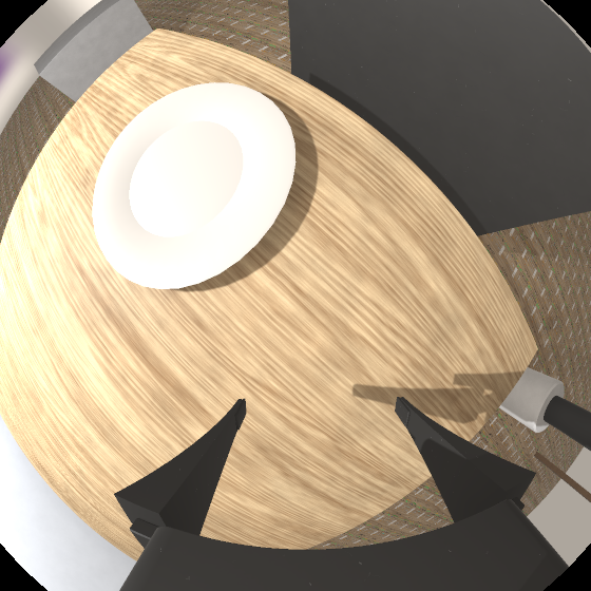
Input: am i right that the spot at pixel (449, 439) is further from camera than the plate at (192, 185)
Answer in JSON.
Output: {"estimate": false}
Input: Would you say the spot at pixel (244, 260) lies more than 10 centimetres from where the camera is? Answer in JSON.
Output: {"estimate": true}
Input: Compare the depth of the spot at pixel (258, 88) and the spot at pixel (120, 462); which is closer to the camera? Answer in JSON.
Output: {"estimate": "spot at pixel (258, 88)"}
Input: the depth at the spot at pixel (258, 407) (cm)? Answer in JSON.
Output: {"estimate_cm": 21.0}
